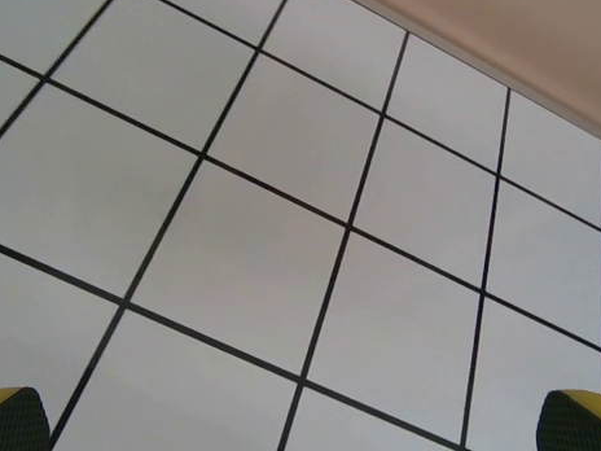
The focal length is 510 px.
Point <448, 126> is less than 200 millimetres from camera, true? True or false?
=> false
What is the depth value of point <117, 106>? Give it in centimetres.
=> It's roughly 29.9 centimetres from the lens.
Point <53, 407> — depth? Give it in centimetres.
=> 22.4 centimetres or so.
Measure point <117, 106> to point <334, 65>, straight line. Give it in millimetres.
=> Around 161 millimetres, point to point.
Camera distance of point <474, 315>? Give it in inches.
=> Roughly 12.9 inches from the viewpoint.
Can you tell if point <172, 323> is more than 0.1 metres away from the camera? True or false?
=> true
